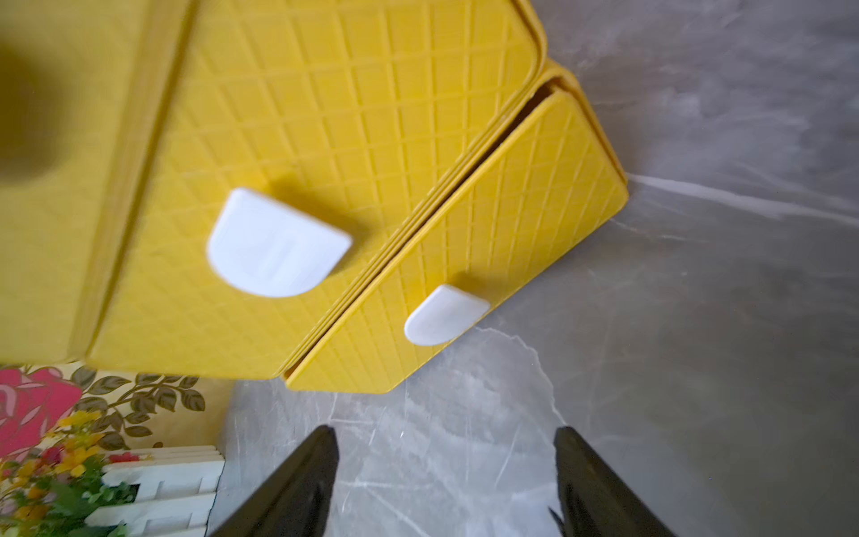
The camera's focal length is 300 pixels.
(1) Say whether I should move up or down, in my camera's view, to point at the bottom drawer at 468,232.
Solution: up
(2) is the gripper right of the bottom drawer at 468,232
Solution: no
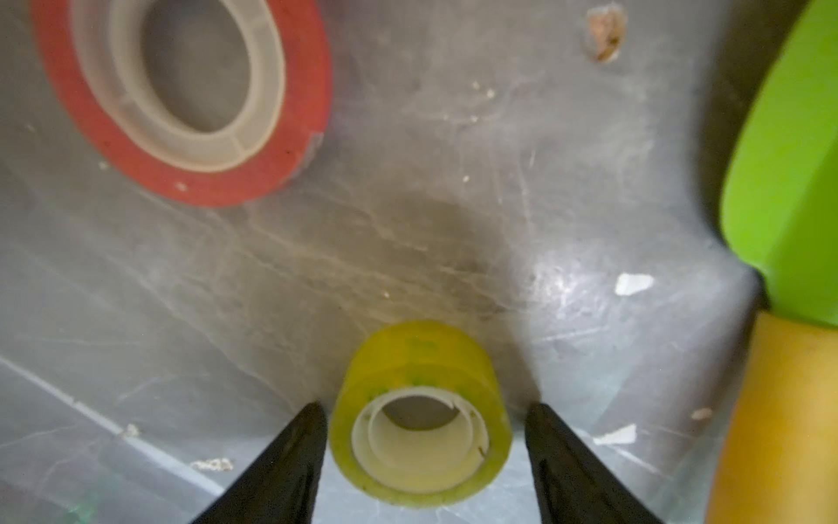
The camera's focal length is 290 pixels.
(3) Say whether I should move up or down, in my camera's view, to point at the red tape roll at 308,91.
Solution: up
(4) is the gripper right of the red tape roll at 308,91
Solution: yes
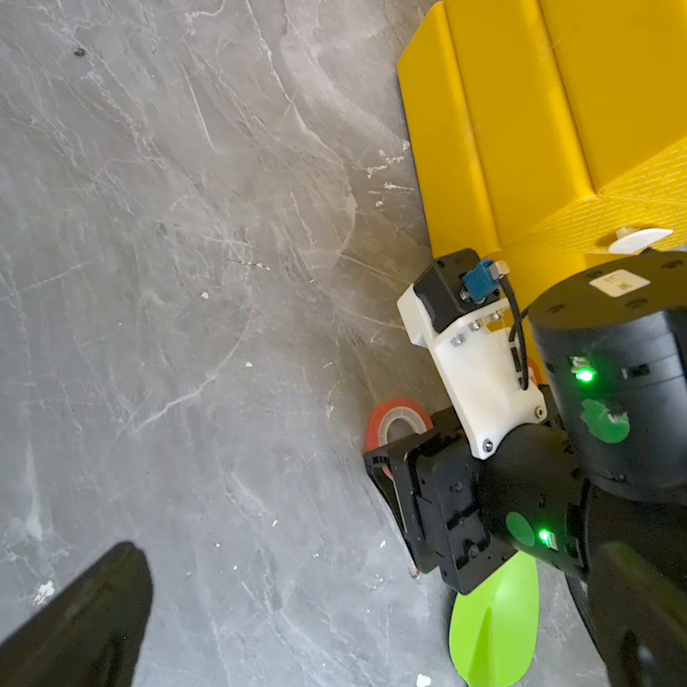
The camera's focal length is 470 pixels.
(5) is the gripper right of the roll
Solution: no
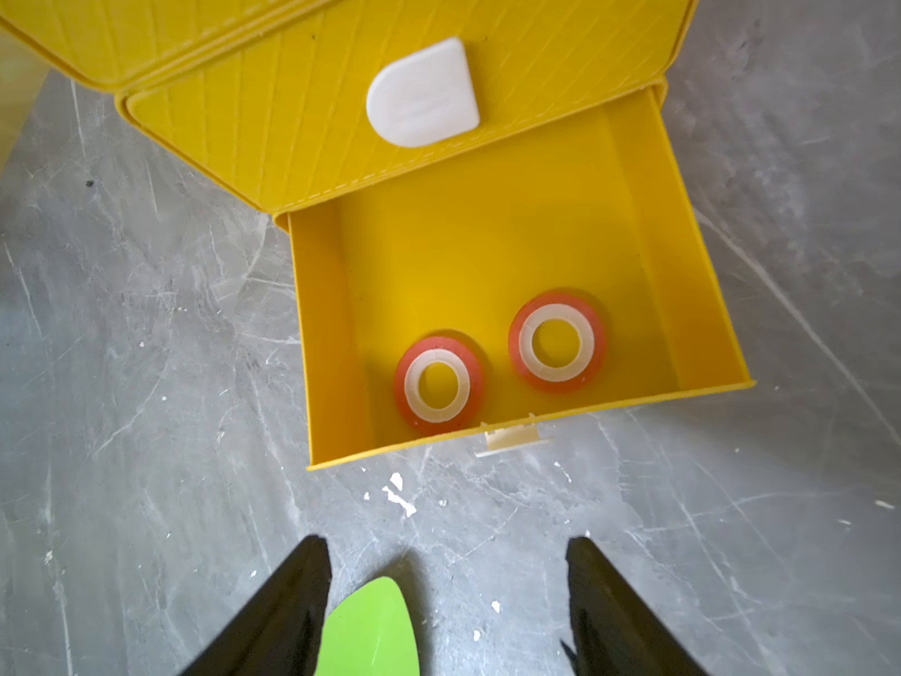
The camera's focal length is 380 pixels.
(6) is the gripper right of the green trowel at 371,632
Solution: yes
